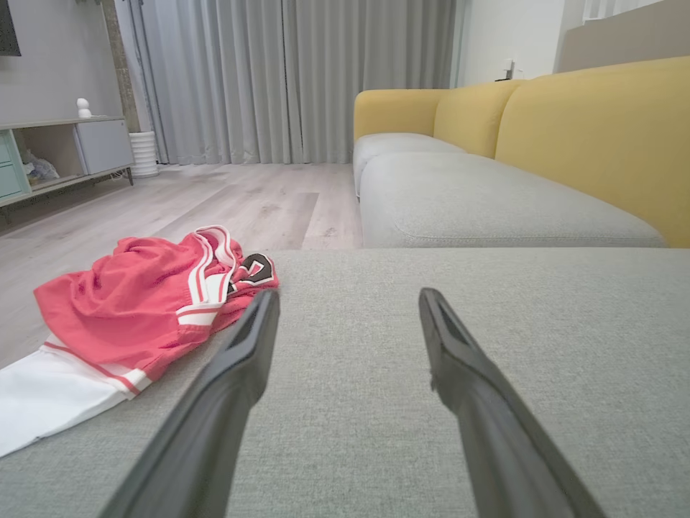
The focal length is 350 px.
The distance from the camera to point (111, 135) is 244 cm.
The estimated depth of point (241, 53) from the camera is 339 cm.
Point (351, 224) and point (313, 74) sit about 232 cm from each other.
Along the camera's viewing axis, point (178, 202) is 226 cm out.
Point (351, 224) has a depth from the camera of 182 cm.
Measured in 3D, the distance from point (178, 202) to point (111, 135) is 77 cm.
